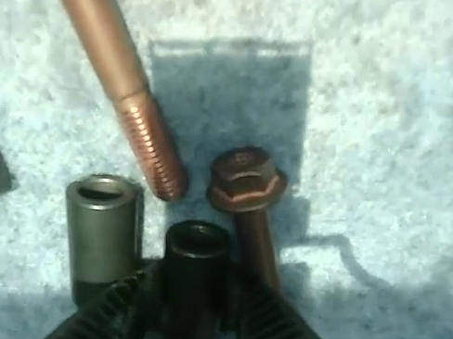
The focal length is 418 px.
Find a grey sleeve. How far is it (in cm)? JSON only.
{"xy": [103, 225], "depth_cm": 10.1}
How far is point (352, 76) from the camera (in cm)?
10.0
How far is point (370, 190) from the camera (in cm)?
11.5
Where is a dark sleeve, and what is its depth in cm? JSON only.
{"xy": [194, 288], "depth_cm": 10.9}
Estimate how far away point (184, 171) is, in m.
0.108
